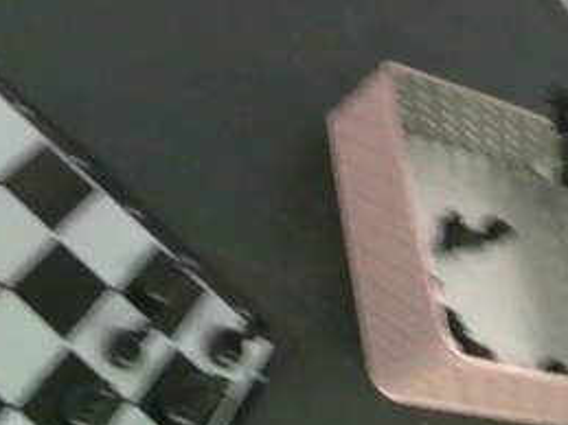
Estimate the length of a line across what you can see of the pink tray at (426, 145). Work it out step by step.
Physical size ≈ 18.4 cm
Edge pixels: (477, 93), (531, 424)
Size in the image = √((531 − 477)² + (424 − 93)²) = 335 px
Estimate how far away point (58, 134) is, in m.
0.369
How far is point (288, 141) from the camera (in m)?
0.466
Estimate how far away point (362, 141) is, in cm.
45.9
